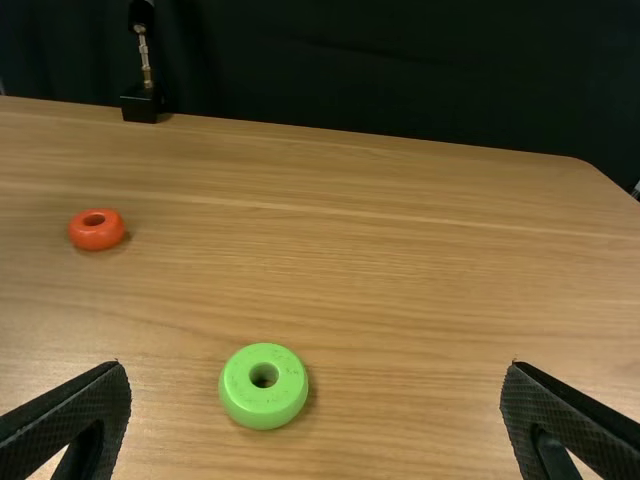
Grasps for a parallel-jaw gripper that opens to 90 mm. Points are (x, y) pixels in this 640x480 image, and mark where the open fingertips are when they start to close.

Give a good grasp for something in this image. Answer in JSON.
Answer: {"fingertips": [[57, 245], [138, 228]]}

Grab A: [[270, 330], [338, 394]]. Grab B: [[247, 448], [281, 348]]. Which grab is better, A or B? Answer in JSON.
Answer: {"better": "B", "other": "slips"}

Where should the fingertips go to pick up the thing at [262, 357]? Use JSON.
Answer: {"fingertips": [[201, 391], [323, 394]]}

